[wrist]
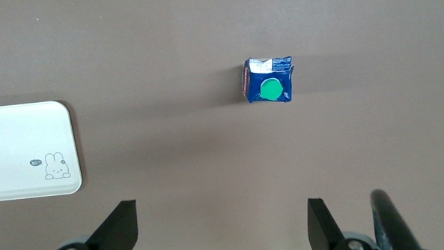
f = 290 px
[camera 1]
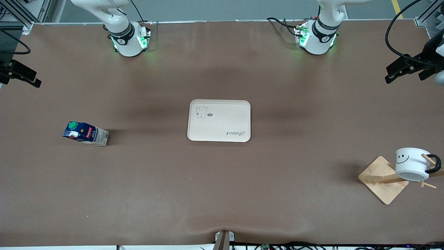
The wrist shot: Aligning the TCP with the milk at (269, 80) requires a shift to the right.
